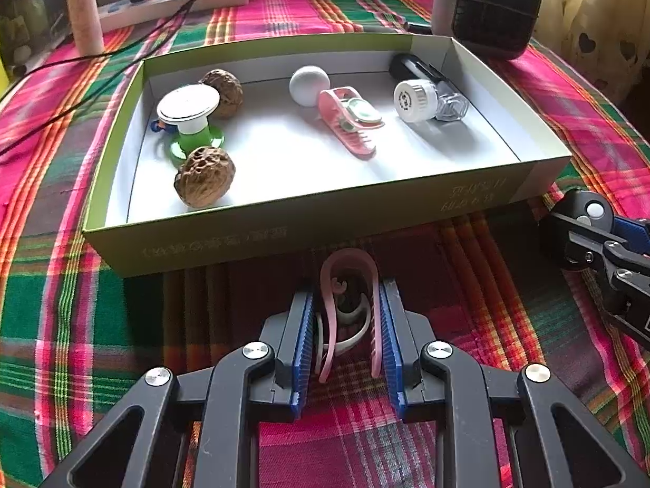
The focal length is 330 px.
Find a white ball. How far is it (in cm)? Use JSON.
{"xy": [310, 84], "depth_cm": 19.1}
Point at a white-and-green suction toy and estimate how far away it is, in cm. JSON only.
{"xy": [187, 115], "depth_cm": 14.2}
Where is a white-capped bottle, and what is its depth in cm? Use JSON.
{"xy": [425, 100], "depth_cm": 18.7}
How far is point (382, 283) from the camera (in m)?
0.11
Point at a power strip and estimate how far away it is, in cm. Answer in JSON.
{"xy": [177, 1], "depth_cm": 31.6}
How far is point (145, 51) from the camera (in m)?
0.26
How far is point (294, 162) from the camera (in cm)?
17.2
